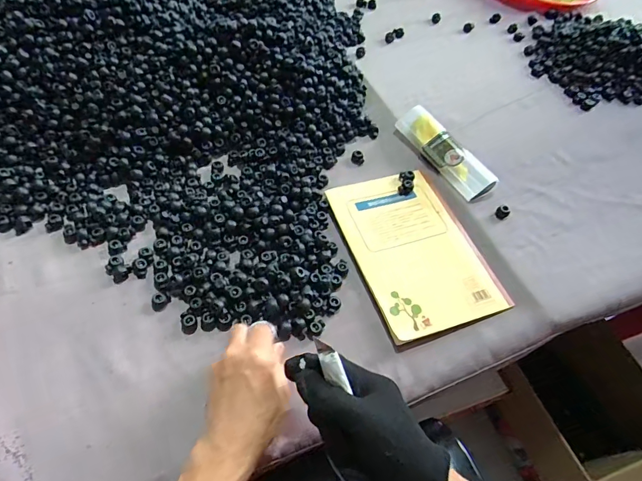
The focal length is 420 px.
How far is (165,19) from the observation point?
1.855ft

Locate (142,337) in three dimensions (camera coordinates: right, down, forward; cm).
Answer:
(-17.7, 9.6, 40.6)

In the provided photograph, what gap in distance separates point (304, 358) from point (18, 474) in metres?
0.252

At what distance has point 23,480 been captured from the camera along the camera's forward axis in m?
0.324

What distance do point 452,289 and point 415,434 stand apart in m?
0.207

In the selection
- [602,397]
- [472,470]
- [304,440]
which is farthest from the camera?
[602,397]

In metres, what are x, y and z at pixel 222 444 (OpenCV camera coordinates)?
(-0.075, 0.153, 0.311)

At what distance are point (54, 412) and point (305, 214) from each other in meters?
0.319

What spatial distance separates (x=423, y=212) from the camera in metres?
0.538

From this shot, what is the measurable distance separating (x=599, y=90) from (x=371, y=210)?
47.5 centimetres

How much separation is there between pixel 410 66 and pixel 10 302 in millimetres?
648

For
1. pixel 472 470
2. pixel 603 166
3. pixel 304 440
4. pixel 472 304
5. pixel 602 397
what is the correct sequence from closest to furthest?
pixel 304 440, pixel 472 470, pixel 472 304, pixel 603 166, pixel 602 397

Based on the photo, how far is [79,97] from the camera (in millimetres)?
515

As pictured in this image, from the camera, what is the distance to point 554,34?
2.577 ft

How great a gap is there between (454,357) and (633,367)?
2.053 ft

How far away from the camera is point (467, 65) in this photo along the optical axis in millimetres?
723

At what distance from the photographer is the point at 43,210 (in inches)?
18.29

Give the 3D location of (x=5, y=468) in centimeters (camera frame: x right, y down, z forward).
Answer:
(-25.8, 18.6, 32.5)

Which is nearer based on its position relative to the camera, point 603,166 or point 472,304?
point 472,304

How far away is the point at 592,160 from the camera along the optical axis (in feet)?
2.067

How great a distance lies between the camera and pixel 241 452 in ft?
1.023

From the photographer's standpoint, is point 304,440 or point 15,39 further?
point 15,39

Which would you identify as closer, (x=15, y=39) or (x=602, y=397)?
(x=15, y=39)
